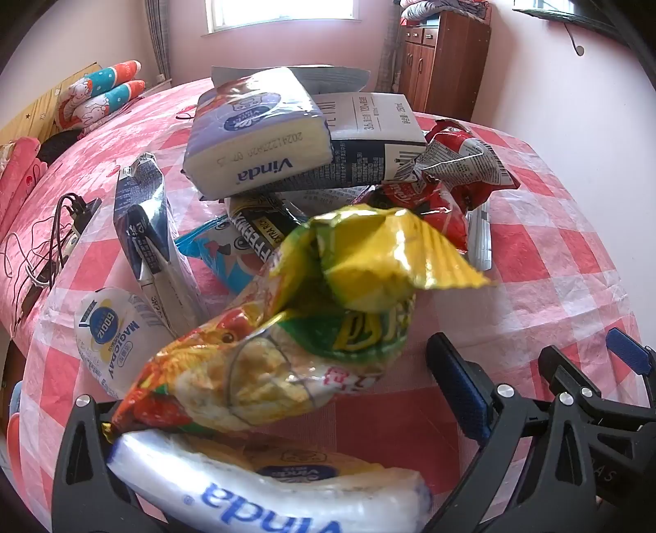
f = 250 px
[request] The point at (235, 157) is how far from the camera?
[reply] 7.8 centimetres.
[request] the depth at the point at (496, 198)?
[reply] 18.7 centimetres.
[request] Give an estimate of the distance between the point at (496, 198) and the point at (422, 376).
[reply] 18.1 centimetres.
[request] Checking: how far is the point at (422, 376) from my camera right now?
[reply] 10.5 centimetres.
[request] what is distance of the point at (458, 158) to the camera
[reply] 11.3 centimetres.
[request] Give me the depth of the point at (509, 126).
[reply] 77.7 centimetres.
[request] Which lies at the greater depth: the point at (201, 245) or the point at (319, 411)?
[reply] The point at (201, 245).
